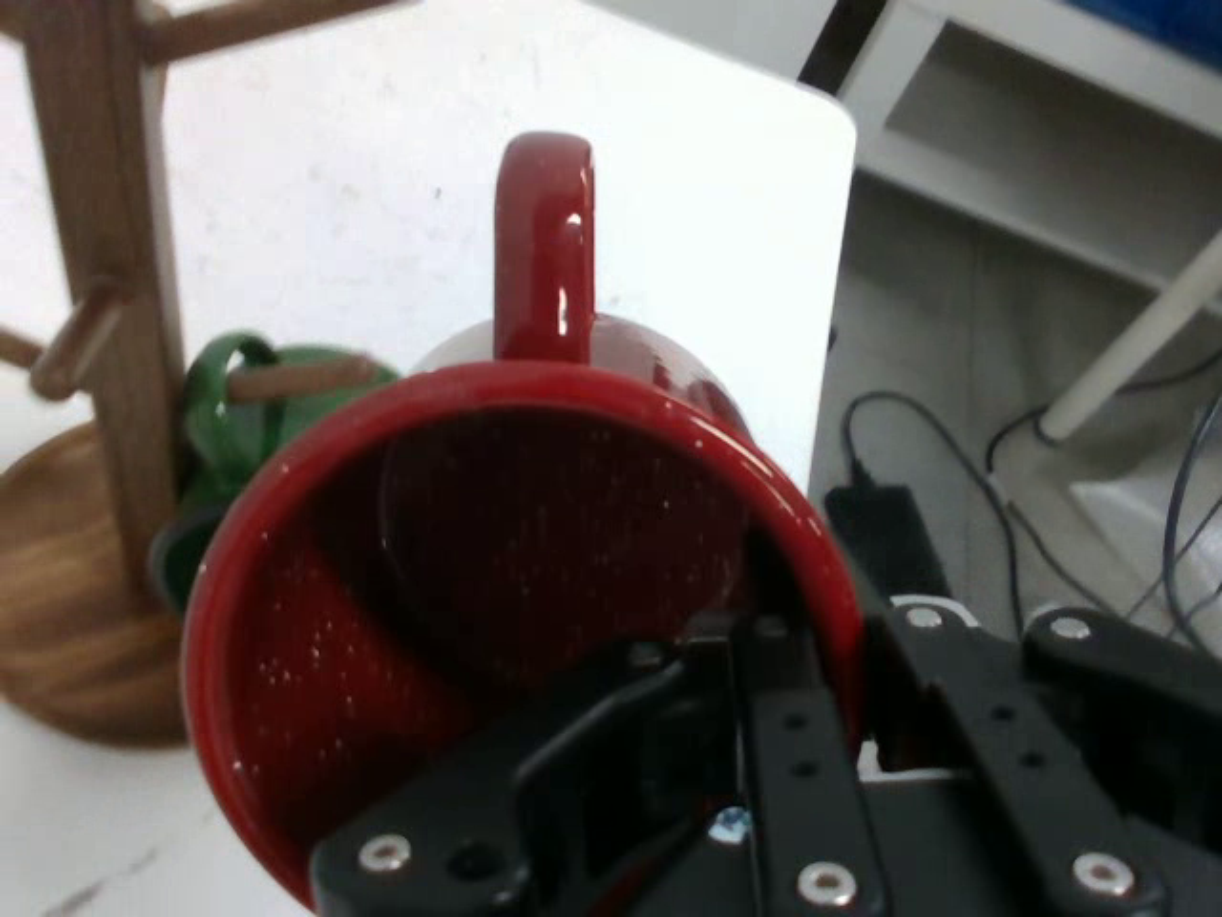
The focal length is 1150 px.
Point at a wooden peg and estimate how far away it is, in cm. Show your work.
Position in the image: (291, 381)
Edges: (229, 388), (376, 369)
Size in the image = sqrt((376 - 229)^2 + (388 - 369)^2) = 148 px
True size: about 4.3 cm
Depth = focal length * true size / size in the image = 1150 * 4.3 / 148 = 33.4 cm
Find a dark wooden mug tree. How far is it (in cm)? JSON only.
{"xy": [86, 635], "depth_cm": 42.4}
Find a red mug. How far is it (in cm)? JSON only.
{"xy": [558, 491], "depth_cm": 21.8}
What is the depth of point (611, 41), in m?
0.711
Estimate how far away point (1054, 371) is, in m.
1.489
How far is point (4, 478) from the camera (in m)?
0.440
